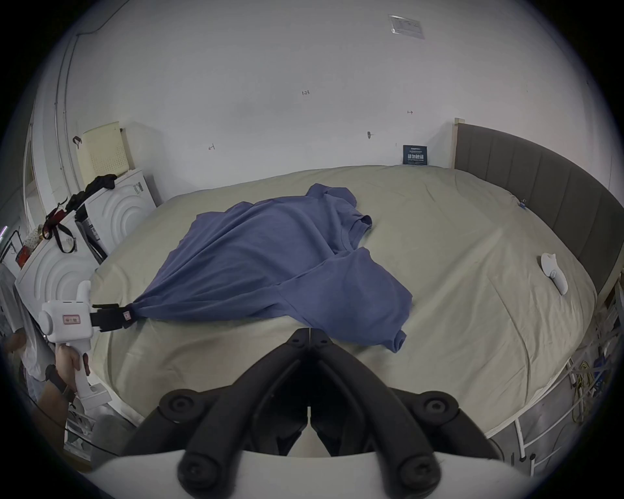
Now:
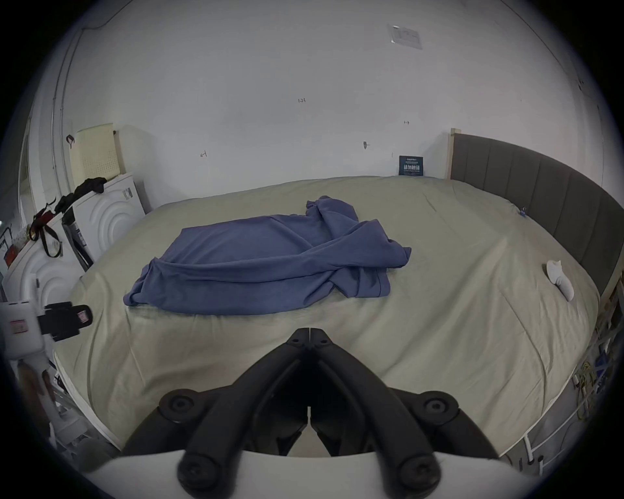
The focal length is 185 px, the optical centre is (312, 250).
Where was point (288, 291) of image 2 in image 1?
[293, 271]
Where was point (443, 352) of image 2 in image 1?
[425, 328]
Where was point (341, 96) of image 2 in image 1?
[344, 88]
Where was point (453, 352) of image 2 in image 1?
[435, 329]
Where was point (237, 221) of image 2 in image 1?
[247, 211]
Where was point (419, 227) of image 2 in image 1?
[415, 216]
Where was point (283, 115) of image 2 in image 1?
[289, 107]
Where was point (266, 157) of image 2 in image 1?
[273, 148]
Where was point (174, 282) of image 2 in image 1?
[192, 267]
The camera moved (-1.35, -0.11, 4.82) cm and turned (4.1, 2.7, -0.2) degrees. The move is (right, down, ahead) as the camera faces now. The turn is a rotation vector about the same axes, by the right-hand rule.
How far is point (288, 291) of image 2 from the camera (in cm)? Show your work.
Same point in image 1: (293, 271)
Lens distortion: small
Corrected for the turn = (293, 271) rotated by (-4.1, -2.7, 0.2) degrees = (284, 285)
Disparity in y = 285 - 291 = -6 px, too small to triangulate
Estimated depth: about 28.3 cm
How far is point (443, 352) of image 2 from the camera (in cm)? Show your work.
Same point in image 1: (425, 328)
Lens distortion: too large to triangulate
Estimated depth: about 17.6 cm
